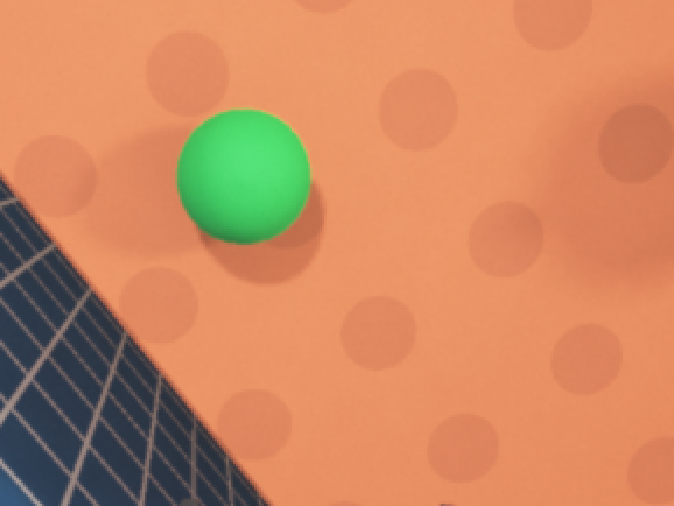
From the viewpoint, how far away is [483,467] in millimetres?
306

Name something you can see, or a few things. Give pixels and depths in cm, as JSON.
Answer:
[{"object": "ball", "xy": [243, 176], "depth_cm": 23.3}]

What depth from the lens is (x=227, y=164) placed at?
23.3 cm

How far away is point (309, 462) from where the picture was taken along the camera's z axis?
11.59 inches

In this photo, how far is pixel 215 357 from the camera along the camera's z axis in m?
0.28

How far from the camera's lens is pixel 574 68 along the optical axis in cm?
29.1

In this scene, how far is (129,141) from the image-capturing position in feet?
0.88

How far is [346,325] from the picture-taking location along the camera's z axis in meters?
0.29
